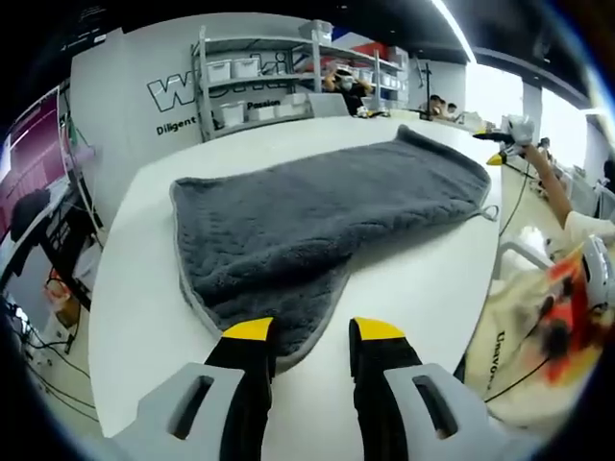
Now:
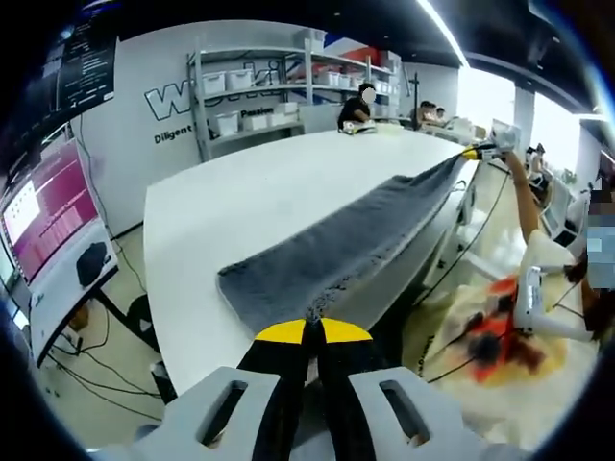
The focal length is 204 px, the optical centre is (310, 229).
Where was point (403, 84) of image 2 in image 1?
[412, 78]
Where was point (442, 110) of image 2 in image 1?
[453, 106]
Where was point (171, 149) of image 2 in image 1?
[174, 140]
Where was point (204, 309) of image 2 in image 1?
[160, 300]
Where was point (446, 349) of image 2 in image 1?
[522, 345]
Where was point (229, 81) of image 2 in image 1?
[234, 69]
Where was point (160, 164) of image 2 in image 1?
[162, 157]
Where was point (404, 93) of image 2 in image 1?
[415, 86]
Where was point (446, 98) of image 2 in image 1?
[454, 94]
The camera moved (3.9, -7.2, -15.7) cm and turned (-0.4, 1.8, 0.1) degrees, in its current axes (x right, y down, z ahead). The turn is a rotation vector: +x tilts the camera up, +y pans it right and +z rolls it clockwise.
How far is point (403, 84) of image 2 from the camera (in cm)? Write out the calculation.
Match in image 1: (412, 78)
Lens distortion: too large to triangulate
Estimated depth ~ 387.5 cm
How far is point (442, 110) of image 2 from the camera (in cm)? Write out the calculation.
Match in image 1: (453, 106)
Lens distortion: too large to triangulate
Estimated depth ~ 329.3 cm
